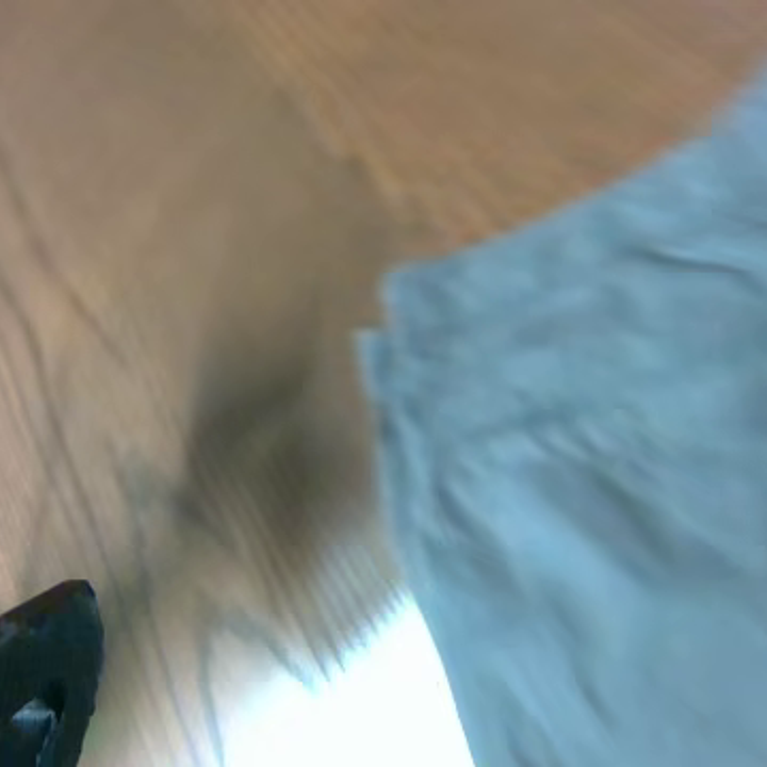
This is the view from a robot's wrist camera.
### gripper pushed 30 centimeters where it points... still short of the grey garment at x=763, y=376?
no

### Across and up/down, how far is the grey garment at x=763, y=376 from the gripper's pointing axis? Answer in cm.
12.7 centimeters right, 3.8 centimeters down

